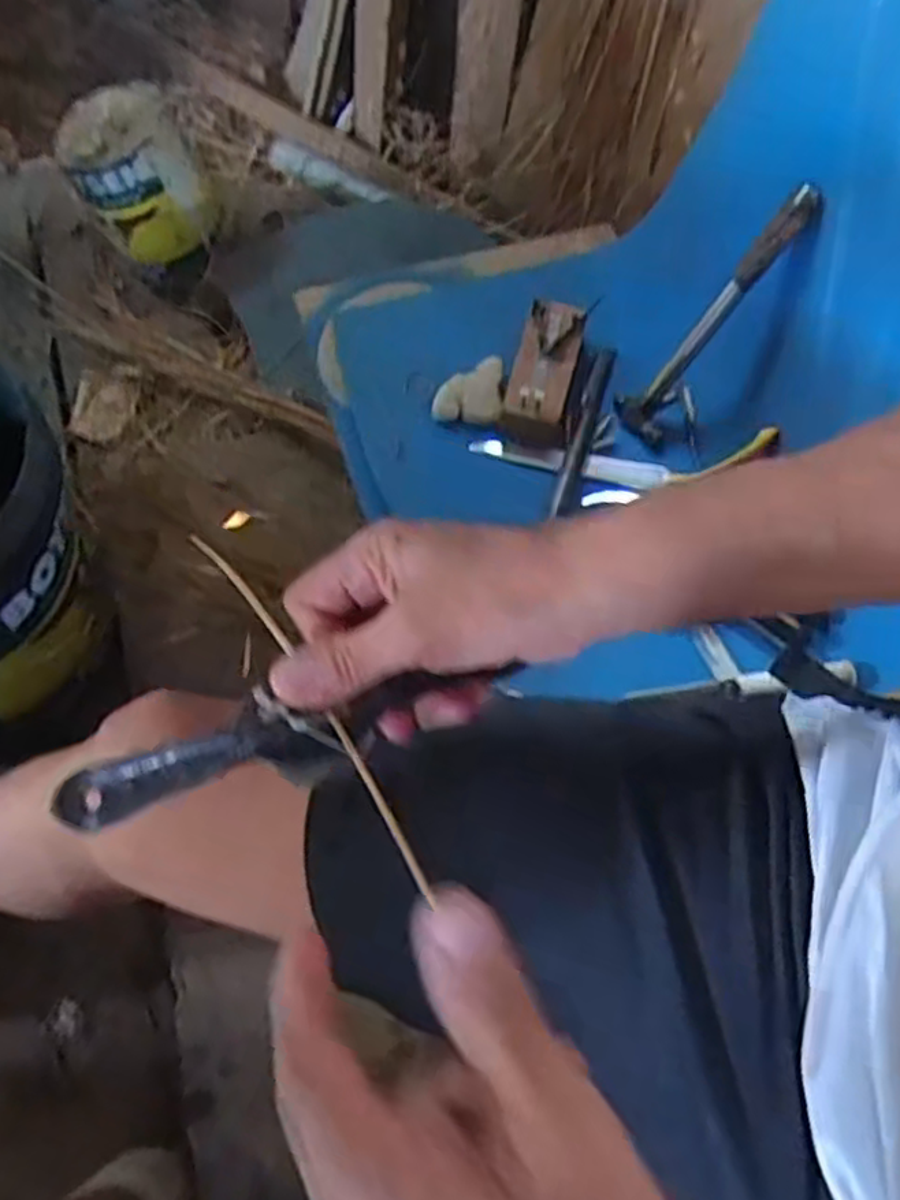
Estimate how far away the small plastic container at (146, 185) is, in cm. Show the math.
Opposite edges: (94, 90), (183, 258)
Real span across the view ≈ 24.9 cm
Span in the image = √((183 - 94)² + (258 - 90)²) = 190 px
Focal length ≈ 880 px
Depth = focal length × real span / span in the image = 880 × 24.9 / 190 = 115.3 cm
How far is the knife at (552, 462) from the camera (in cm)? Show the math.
Opposite edges: (468, 448), (670, 481)
Real span across the view ≈ 18.5 cm
Span in the image = √((670 - 468)² + (481 - 448)²) = 205 px
Depth = focal length × real span / span in the image = 880 × 18.5 / 205 = 79.4 cm
